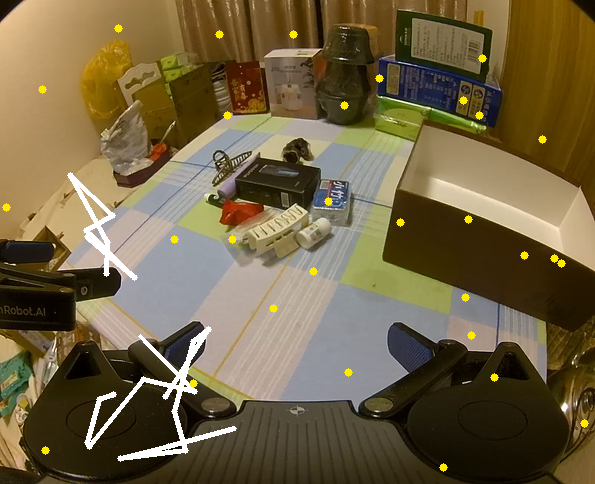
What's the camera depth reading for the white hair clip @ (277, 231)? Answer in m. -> 0.352
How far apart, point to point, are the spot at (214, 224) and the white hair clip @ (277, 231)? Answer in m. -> 0.137
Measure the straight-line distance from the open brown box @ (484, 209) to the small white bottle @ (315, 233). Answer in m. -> 0.316
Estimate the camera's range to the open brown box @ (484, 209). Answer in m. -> 0.410
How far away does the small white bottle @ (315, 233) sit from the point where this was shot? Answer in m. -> 0.373
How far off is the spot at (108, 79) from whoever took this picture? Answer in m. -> 1.032
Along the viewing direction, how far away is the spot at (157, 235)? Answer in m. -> 0.427
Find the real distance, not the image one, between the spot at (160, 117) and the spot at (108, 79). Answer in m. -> 0.489
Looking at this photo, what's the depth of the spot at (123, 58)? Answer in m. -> 1.052
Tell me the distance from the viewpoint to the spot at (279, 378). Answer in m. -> 0.272
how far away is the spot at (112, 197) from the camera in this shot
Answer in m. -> 1.017
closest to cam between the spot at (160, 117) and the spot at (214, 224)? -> spot at (214, 224)
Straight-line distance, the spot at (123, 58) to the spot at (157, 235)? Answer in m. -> 1.472
